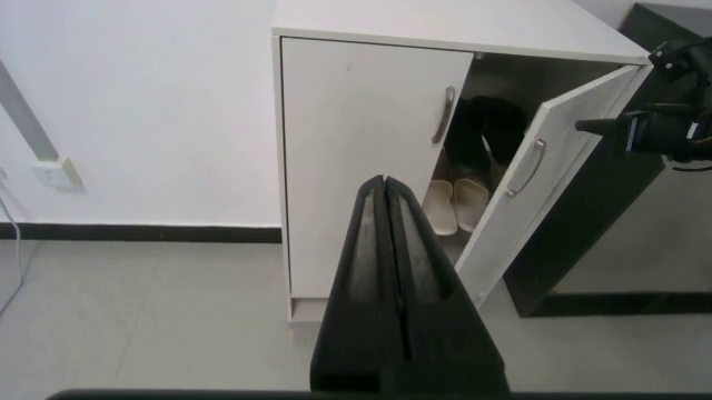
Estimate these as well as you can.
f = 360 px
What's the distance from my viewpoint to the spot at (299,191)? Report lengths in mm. About 679 mm
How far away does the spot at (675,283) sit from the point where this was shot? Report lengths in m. About 1.16 m
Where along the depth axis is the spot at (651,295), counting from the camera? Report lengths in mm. About 1201 mm
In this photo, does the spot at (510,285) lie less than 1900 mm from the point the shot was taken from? Yes
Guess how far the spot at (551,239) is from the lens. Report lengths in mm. About 1054 mm
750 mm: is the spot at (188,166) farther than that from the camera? Yes
